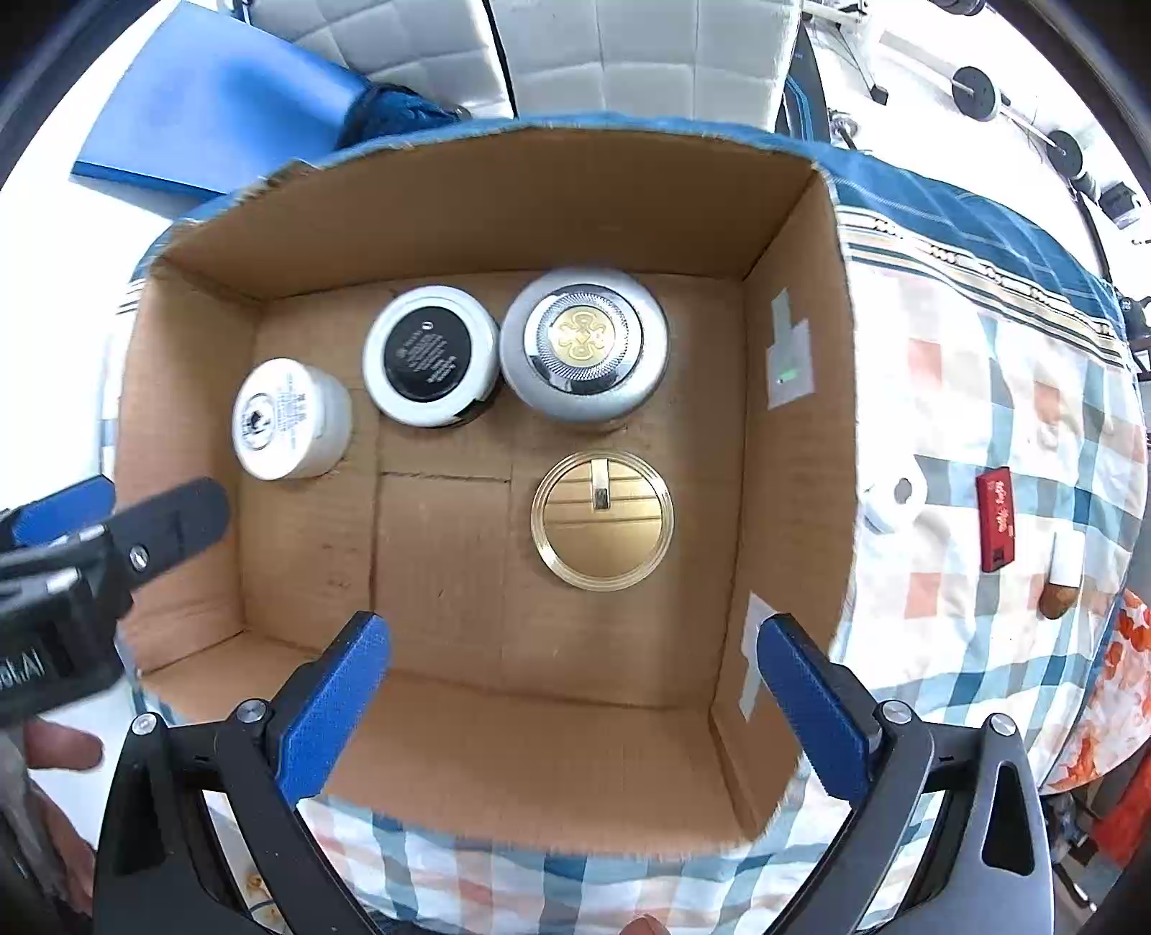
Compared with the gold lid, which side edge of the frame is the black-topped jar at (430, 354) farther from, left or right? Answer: right
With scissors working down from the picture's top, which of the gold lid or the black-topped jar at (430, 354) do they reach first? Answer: the black-topped jar
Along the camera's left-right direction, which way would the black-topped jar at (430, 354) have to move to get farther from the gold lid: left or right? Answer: left
